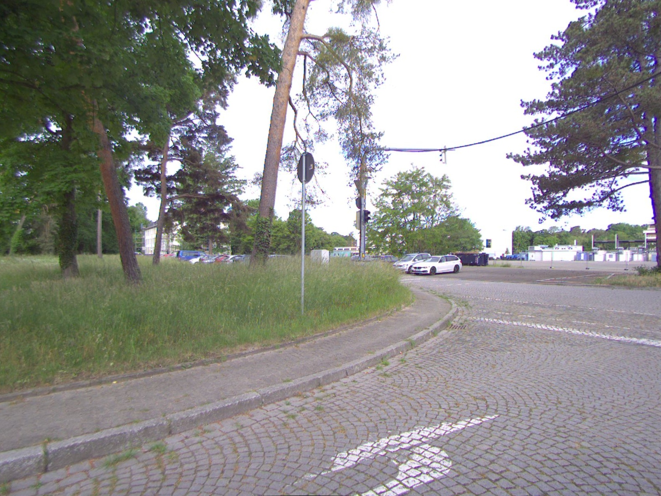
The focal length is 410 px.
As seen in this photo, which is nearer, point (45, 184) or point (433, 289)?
point (45, 184)

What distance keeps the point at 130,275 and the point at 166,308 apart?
6670mm

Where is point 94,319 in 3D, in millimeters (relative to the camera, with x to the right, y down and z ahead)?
(-3517, 1022, 5875)

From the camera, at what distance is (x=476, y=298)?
14.7 m

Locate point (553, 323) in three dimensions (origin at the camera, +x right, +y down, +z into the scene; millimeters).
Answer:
(4866, 1589, 9187)

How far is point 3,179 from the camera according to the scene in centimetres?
1464

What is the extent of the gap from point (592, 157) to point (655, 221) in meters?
5.28

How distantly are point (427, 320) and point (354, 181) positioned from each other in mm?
8284

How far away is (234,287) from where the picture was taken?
26.7 ft

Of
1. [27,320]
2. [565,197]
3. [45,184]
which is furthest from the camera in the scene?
[565,197]

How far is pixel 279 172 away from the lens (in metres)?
16.7

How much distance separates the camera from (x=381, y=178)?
149 ft

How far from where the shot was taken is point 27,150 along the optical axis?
1484cm

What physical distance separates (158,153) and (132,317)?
1016 inches

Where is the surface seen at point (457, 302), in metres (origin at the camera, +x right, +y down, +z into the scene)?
(4.09, 1.71, 13.40)

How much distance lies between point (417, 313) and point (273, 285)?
3.87 m

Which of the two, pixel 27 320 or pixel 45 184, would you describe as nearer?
pixel 27 320

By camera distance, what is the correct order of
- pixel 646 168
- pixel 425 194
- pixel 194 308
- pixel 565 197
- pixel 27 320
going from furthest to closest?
1. pixel 425 194
2. pixel 565 197
3. pixel 646 168
4. pixel 194 308
5. pixel 27 320

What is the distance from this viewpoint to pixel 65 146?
6576 millimetres

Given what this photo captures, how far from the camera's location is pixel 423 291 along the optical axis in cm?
1609

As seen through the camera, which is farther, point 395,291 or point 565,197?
point 565,197

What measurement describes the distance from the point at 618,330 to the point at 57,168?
16.1m

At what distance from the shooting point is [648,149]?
81.8 ft
